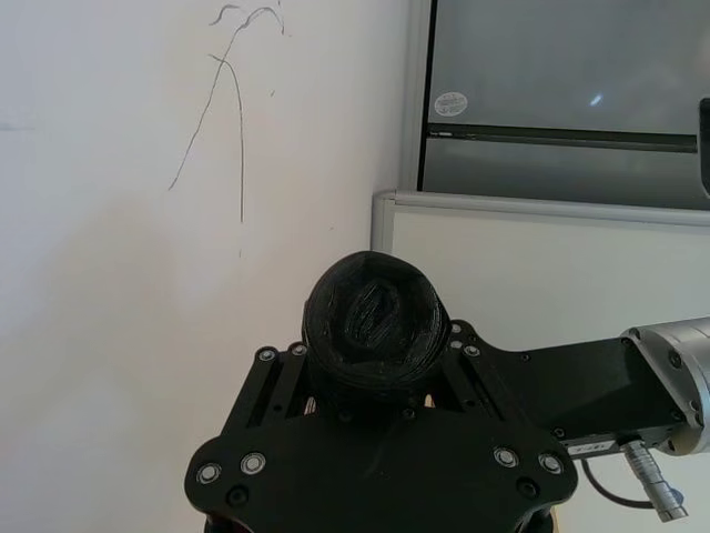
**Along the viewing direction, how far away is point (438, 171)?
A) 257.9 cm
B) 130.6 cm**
B

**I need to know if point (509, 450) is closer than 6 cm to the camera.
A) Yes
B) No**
B

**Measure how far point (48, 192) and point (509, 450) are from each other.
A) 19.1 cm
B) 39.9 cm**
A

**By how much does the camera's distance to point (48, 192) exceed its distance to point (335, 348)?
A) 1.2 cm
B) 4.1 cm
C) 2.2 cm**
B

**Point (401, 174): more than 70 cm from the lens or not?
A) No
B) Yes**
B

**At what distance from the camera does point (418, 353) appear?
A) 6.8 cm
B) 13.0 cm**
B

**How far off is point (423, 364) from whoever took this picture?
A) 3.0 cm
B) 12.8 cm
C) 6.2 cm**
B

